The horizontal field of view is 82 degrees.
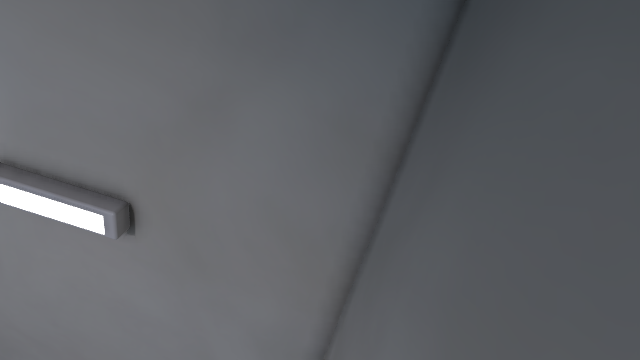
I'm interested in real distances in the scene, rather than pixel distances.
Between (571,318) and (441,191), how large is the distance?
0.551ft

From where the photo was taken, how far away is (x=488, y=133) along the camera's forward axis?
0.21 meters

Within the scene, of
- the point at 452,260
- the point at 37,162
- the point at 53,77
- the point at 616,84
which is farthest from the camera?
the point at 37,162

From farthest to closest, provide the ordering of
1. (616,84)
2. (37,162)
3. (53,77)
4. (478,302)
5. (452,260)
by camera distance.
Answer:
(37,162), (53,77), (452,260), (478,302), (616,84)

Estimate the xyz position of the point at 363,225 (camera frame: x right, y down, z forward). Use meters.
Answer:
(0.066, 0.069, 0.560)

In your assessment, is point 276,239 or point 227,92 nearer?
point 227,92

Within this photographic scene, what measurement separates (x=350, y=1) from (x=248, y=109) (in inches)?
7.44

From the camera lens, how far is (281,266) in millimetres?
635

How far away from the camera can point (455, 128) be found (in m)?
0.28

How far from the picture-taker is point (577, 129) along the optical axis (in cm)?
12.9

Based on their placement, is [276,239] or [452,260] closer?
[452,260]

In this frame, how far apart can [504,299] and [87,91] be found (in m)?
0.59

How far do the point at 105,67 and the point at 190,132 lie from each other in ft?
0.46

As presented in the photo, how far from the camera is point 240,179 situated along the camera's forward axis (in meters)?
0.56

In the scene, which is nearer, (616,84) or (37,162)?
(616,84)

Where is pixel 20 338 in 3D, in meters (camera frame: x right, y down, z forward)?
(-0.748, 0.396, 0.924)

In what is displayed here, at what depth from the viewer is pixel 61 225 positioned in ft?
2.26

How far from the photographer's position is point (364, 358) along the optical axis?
0.36m

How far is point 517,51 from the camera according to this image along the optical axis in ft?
0.67

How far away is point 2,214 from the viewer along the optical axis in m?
0.70

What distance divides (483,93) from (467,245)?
10.6 cm

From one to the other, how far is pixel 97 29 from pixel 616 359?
1.935 ft

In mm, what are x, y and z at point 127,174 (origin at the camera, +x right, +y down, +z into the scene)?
(-311, -9, 598)
